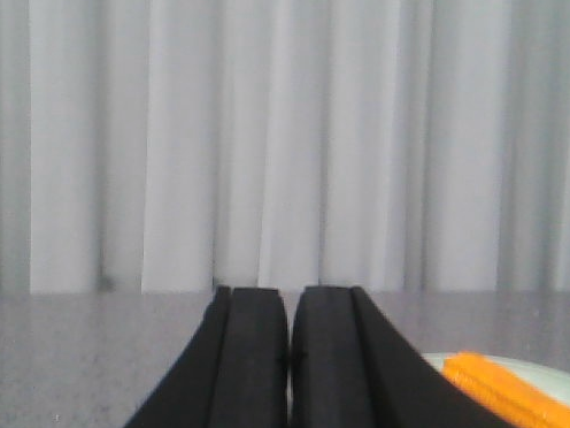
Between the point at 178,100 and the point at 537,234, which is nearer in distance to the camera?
the point at 178,100

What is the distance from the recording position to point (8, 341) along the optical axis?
1.820 ft

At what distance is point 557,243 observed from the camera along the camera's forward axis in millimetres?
754

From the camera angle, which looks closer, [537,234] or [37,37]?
[37,37]

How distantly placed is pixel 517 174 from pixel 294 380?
729mm

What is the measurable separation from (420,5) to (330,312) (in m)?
0.70

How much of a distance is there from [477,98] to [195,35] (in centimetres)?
36.8

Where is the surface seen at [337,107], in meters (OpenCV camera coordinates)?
(0.068, -0.138, 0.724)

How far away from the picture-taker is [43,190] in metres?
0.71

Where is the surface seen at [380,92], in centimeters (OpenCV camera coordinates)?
(12.4, -15.6, 72.0)

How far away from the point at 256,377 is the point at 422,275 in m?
0.70

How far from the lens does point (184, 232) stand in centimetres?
72.3

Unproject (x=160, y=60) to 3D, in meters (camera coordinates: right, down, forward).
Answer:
(-0.152, -0.187, 0.686)

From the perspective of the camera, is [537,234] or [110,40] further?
[537,234]

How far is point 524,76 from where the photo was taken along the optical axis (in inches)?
29.52

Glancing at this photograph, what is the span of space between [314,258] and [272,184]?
0.11 metres

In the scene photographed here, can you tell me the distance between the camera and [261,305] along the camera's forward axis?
0.11 metres

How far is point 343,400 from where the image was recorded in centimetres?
8.4

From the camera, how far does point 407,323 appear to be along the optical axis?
0.62 m

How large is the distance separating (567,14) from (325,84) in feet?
1.10

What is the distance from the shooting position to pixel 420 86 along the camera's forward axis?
73.7cm
